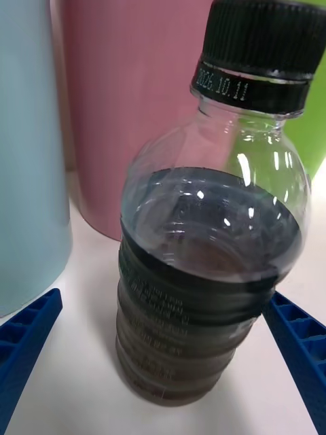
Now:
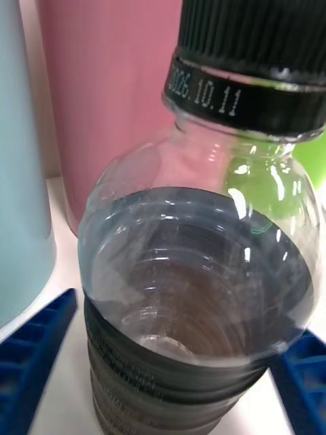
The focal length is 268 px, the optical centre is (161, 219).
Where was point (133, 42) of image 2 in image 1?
[148, 46]
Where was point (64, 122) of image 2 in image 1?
[82, 117]
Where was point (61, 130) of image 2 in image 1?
[79, 125]
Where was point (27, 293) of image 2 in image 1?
[51, 272]
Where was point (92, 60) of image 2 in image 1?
[111, 62]
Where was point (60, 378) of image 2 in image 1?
[85, 343]
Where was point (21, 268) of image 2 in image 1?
[47, 248]
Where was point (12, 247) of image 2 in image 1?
[41, 228]
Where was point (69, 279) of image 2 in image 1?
[86, 261]
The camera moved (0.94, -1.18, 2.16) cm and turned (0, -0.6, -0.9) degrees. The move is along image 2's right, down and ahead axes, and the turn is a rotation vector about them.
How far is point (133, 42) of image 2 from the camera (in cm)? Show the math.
Match in image 1: (148, 46)
Lens distortion: small
With the camera's turn undone = (148, 46) rotated by (0, 0.6, 0.9) degrees = (154, 46)
Disparity in x = 154 − 133 = 21 px
Pixels from centre = 154 − 161 = -7 px
Depth = (focal length × move right − pixels from centre × move ahead) / disparity = (268 × 0.94 − (-7) × 2.16) / 21 = (251.92 − (-15.12)) / 21 = 267.04 / 21 = 12.7 cm
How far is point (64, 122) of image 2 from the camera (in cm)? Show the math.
Match in image 1: (82, 117)
Lens distortion: small
With the camera's turn undone = (82, 117) rotated by (0, 0.6, 0.9) degrees = (87, 116)
Disparity in x = 87 − 64 = 23 px
Pixels from centre = 87 − 161 = -74 px
Depth = (focal length × move right − pixels from centre × move ahead) / disparity = (268 × 0.94 − (-74) × 2.16) / 23 = (251.92 − (-159.84)) / 23 = 411.76 / 23 = 17.9 cm
